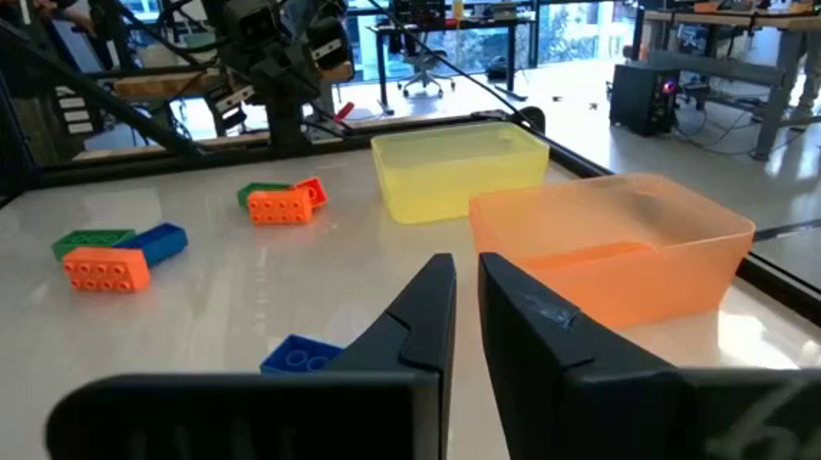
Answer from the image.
Camera depth of the green block located at (x=96, y=237) relative to the blue block located at (x=300, y=354): farther.
The direction the orange block located at (x=104, y=268) must move sideways to be horizontally centred in the image is right.
Toward the orange block located at (x=104, y=268), the blue block located at (x=300, y=354) must move in the image in this vertical direction: up.
Centring the green block located at (x=96, y=237) horizontally in the photo means moving it to the right.
The green block located at (x=96, y=237) is the target; the vertical direction the blue block located at (x=300, y=354) needs to travel in the image is up.
compared to the orange block located at (x=104, y=268), the blue block located at (x=300, y=354) is more to the right in this shot.
